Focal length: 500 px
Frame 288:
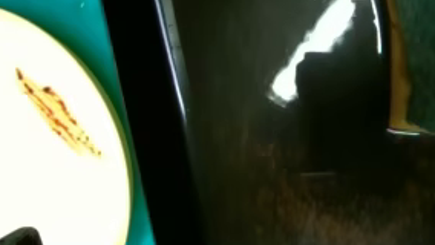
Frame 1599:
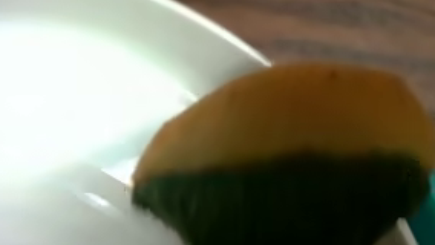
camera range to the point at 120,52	10.7 cm
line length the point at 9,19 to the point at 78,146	3.1 cm
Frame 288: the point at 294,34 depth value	22.7 cm
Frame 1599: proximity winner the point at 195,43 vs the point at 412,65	The point at 195,43
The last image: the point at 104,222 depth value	10.7 cm
